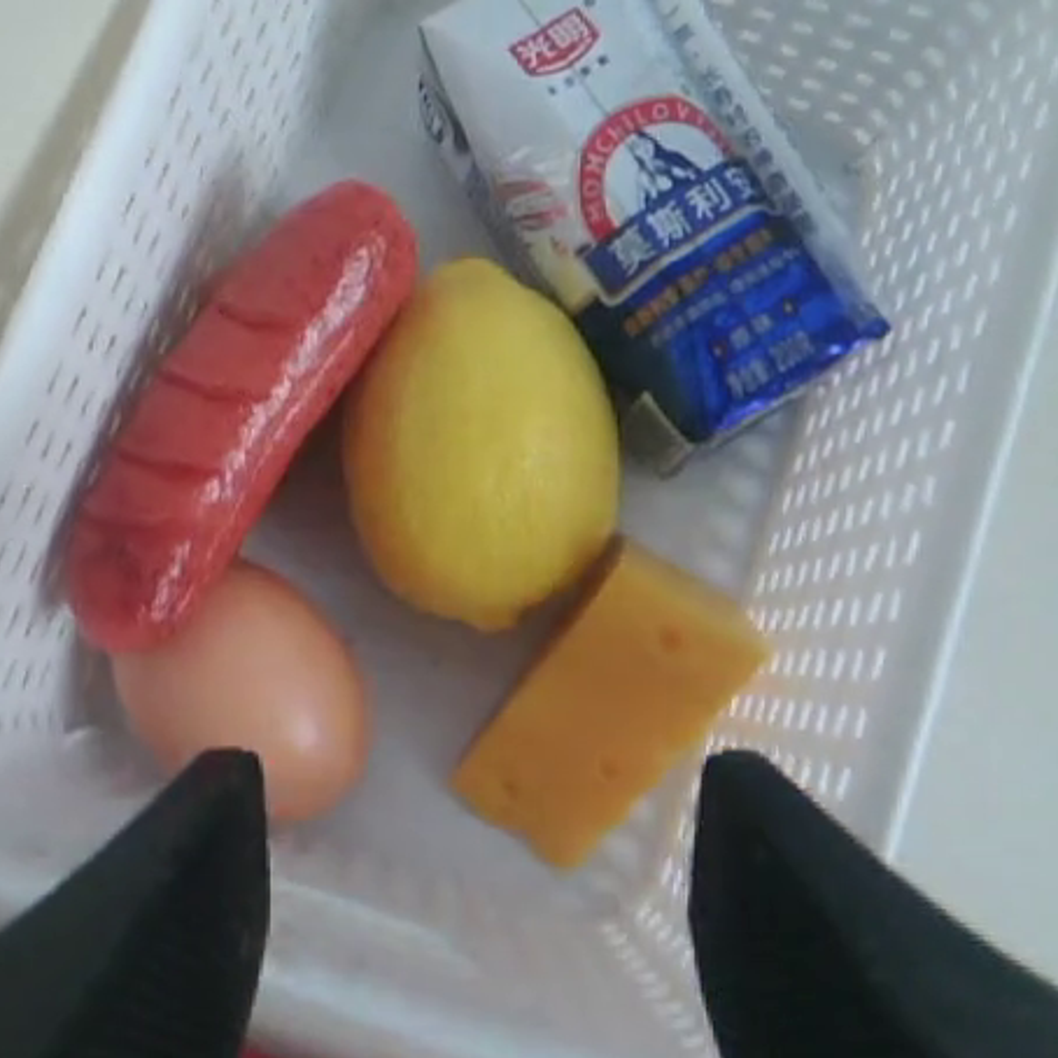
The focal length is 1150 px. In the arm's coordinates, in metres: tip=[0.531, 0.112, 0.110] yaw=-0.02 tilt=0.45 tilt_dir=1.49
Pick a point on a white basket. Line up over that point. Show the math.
White basket: pixel (450, 972)
Going straight down, the gripper lands at: (453, 727)
Offset right in the image ≈ -0.001 m
Offset up in the image ≈ -0.033 m
Image right, in the arm's axes = (cos(yaw), sin(yaw)) = (cos(-0.02), sin(-0.02)) = (1.000, -0.020)
Image up, in the arm's axes = (-sin(yaw), cos(yaw)) = (0.020, 1.000)
Move = offset right × image right + offset up × image up = -0.001 × (1.000, -0.020) + (-0.033) × (0.020, 1.000) = (-0.002, -0.033) m
New position = tip + move = (0.531, 0.112) + (-0.002, -0.033) = (0.529, 0.079) m
Distance to move = √((-0.002)² + (-0.033)²) = 0.033 m
Already lined up (within 0.02 m)? 0.033 ≥ 0.02, so no
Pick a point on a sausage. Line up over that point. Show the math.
Sausage: pixel (301, 308)
Going straight down, the gripper lands at: (453, 727)
Offset right in the image ≈ -0.030 m
Offset up in the image ≈ 0.076 m
Image right, in the arm's axes = (cos(yaw), sin(yaw)) = (cos(-0.02), sin(-0.02)) = (1.000, -0.020)
Image up, in the arm's axes = (-sin(yaw), cos(yaw)) = (0.020, 1.000)
Move = offset right × image right + offset up × image up = -0.030 × (1.000, -0.020) + 0.076 × (0.020, 1.000) = (-0.028, 0.077) m
New position = tip + move = (0.531, 0.112) + (-0.028, 0.077) = (0.503, 0.189) m
Distance to move = √((-0.028)² + 0.077²) = 0.082 m
Already lined up (within 0.02 m)? 0.082 ≥ 0.02, so no
